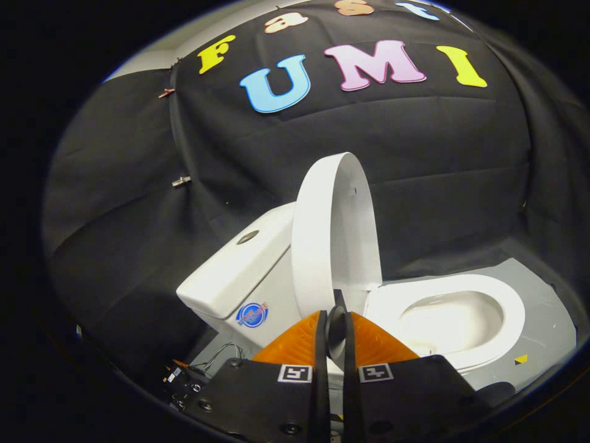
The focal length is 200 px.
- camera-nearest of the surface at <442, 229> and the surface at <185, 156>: The surface at <442, 229>
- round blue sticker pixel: <252, 314>
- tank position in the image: <227, 277>
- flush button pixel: <247, 237>
